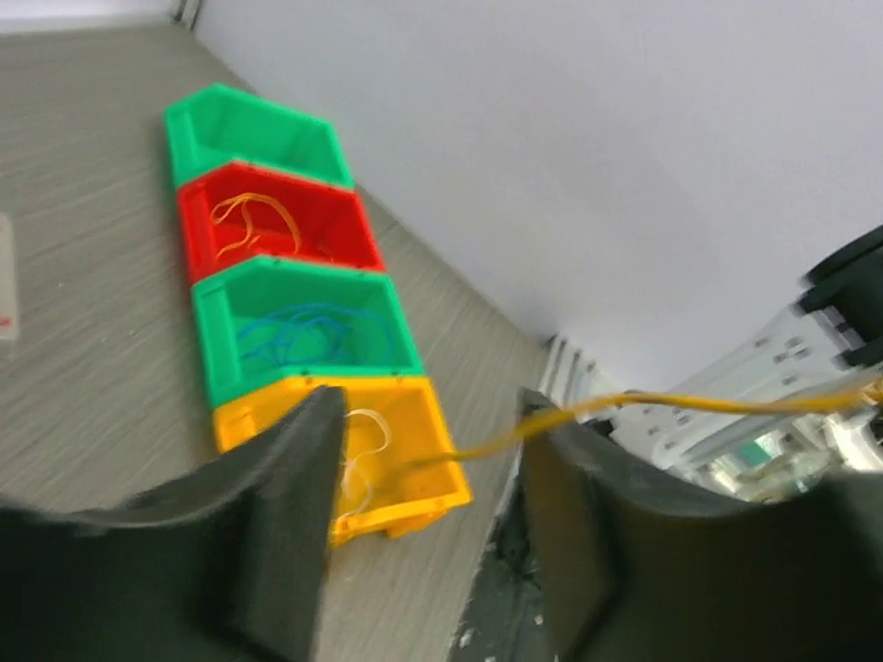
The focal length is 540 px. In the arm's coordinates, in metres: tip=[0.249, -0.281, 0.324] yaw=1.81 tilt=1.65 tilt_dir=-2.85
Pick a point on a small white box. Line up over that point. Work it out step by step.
Small white box: pixel (10, 323)
Going straight down, the gripper lands at: (161, 660)
Error right in the image ~ -0.169 m
Error up in the image ~ 0.173 m
Image right, in the arm's axes = (cos(yaw), sin(yaw)) = (cos(1.81), sin(1.81)) = (-0.237, 0.972)
Image up, in the arm's axes = (-sin(yaw), cos(yaw)) = (-0.972, -0.237)
Move = error right * image right + error up * image up = -0.169 * (-0.237, 0.972) + 0.173 * (-0.972, -0.237) = (-0.128, -0.205) m
Target = tip + move = (0.249, -0.281) + (-0.128, -0.205) = (0.121, -0.486) m
Length of the move = sqrt((-0.128)**2 + (-0.205)**2) = 0.242 m
Lined up to begin with (within 0.02 m)? 0.242 >= 0.02, so no
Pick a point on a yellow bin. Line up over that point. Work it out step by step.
Yellow bin: pixel (396, 426)
Going straight down, the gripper lands at: (161, 660)
Error right in the image ~ 0.133 m
Error up in the image ~ 0.204 m
Image right, in the arm's axes = (cos(yaw), sin(yaw)) = (cos(1.81), sin(1.81)) = (-0.237, 0.972)
Image up, in the arm's axes = (-sin(yaw), cos(yaw)) = (-0.972, -0.237)
Move = error right * image right + error up * image up = 0.133 * (-0.237, 0.972) + 0.204 * (-0.972, -0.237) = (-0.230, 0.081) m
Target = tip + move = (0.249, -0.281) + (-0.230, 0.081) = (0.019, -0.200) m
Length of the move = sqrt((-0.230)**2 + 0.081**2) = 0.244 m
Lined up to begin with (within 0.02 m)? 0.244 >= 0.02, so no
